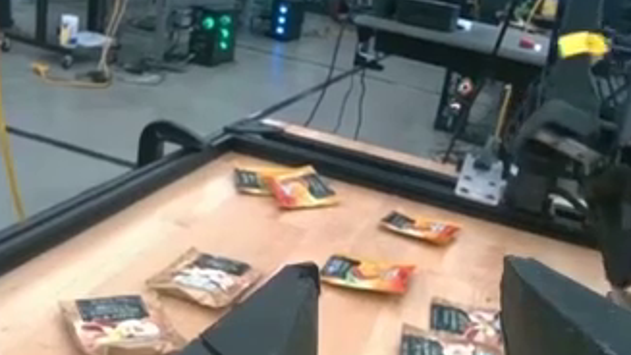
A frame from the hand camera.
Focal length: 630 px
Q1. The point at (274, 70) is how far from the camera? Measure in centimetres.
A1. Estimated at 519.7 centimetres.

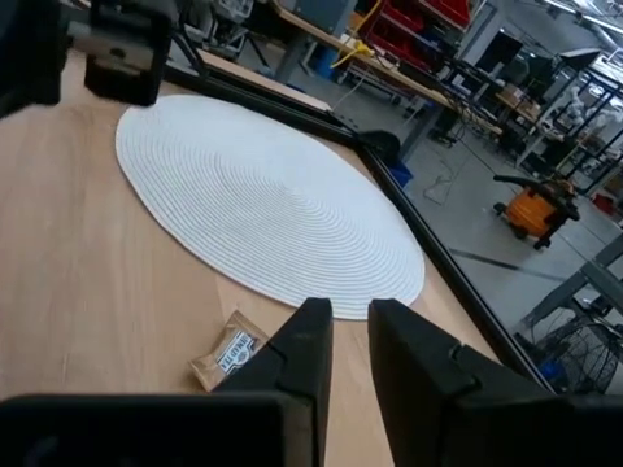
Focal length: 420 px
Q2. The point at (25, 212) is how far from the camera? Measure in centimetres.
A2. Estimated at 27.2 centimetres.

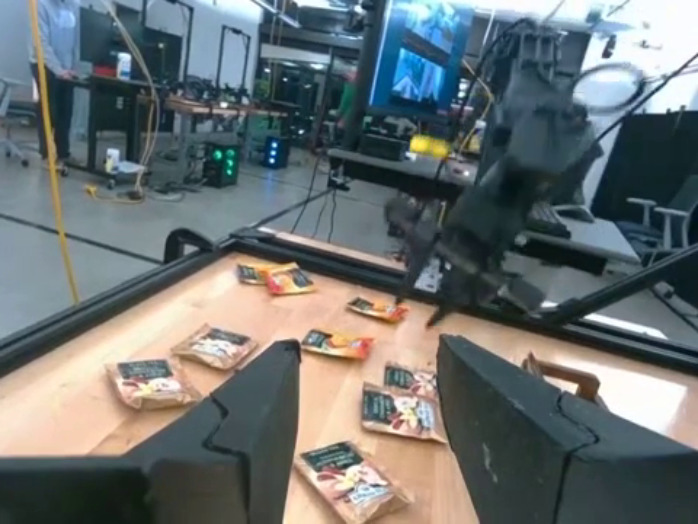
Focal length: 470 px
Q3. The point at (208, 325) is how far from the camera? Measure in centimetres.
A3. Estimated at 51.2 centimetres.

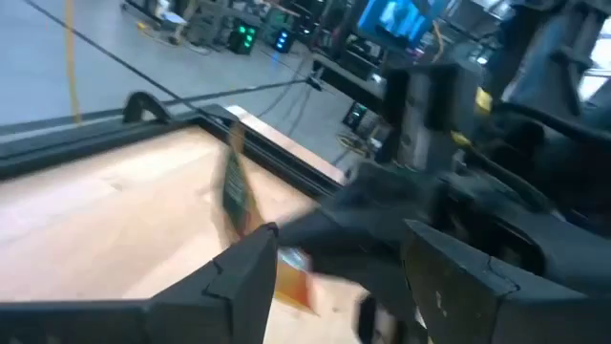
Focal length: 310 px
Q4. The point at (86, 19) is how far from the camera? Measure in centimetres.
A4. Estimated at 296.8 centimetres.

